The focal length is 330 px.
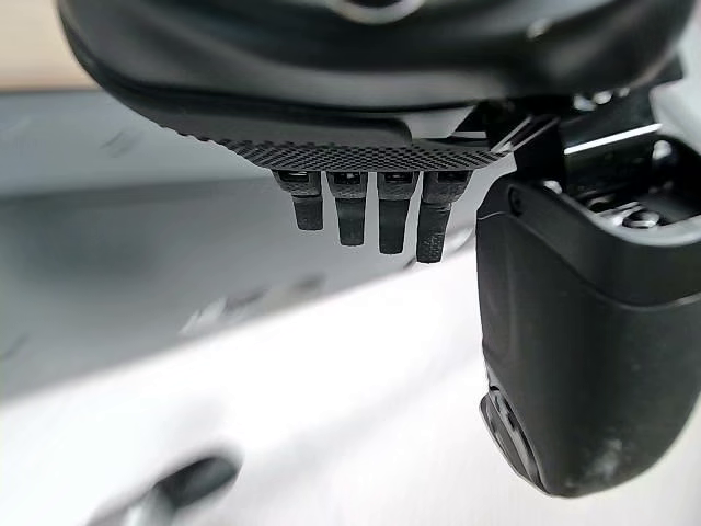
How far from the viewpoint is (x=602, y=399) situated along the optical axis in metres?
0.070

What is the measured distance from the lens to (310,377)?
56.7 centimetres

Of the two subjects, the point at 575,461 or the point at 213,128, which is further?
the point at 575,461

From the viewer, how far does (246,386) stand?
520 mm

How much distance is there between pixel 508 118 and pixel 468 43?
0.75 inches

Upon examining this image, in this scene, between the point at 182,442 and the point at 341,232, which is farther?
the point at 182,442

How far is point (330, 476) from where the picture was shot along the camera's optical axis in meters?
0.521

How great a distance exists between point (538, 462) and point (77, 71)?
10.36 inches

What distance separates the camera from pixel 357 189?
0.136 meters

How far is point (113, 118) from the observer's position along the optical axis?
0.630ft

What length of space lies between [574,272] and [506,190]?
0.92 inches

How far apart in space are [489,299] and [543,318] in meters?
0.021

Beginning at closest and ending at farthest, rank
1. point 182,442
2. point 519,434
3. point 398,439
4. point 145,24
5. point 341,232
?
1. point 145,24
2. point 519,434
3. point 341,232
4. point 182,442
5. point 398,439

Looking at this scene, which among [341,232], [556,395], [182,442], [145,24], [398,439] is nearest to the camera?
[145,24]

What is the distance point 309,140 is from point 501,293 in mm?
59

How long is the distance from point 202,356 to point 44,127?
15.71 inches

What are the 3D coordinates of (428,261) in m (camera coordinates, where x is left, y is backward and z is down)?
(-0.030, -0.161, -0.007)

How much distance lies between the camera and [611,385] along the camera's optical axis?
67 millimetres

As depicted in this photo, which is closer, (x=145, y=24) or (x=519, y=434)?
(x=145, y=24)

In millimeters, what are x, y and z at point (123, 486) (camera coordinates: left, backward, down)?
(307, -415, 264)

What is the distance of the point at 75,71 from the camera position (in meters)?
0.163

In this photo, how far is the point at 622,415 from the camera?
7.1 centimetres

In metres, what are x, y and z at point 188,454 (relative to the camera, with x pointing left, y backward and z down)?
(0.244, -0.455, 0.244)
